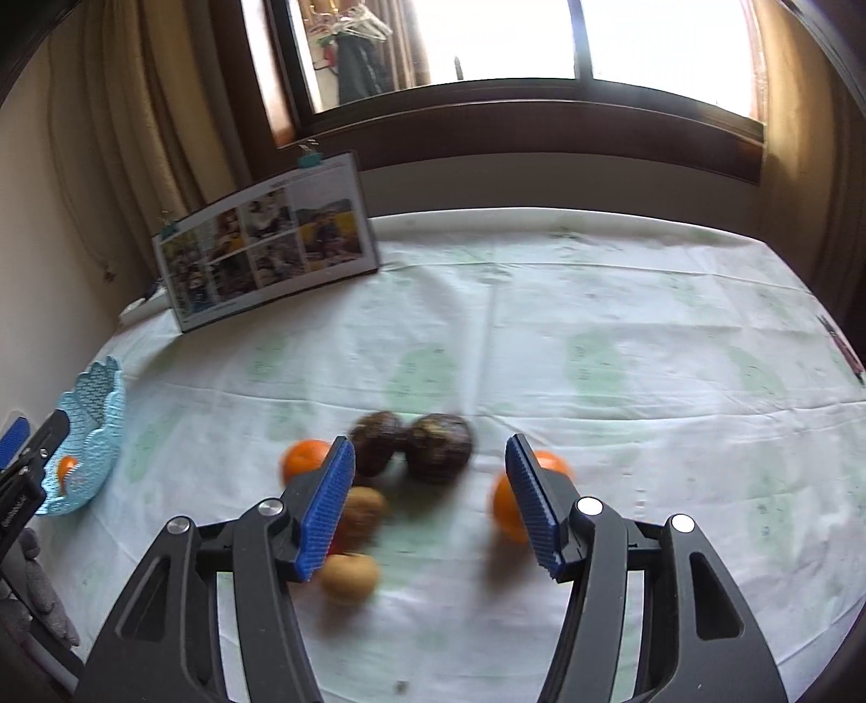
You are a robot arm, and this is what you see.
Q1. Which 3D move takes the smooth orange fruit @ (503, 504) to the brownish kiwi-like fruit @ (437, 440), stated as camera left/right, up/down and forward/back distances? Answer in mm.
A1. left 28 / up 21 / forward 33

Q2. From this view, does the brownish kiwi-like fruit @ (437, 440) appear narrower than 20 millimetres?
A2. No.

